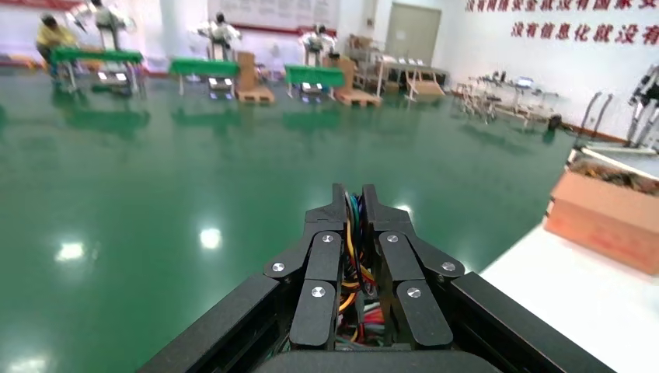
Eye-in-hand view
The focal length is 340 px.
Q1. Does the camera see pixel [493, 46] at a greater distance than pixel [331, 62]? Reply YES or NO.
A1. YES

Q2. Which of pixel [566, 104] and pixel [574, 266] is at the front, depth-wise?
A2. pixel [574, 266]

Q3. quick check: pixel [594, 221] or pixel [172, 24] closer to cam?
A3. pixel [594, 221]

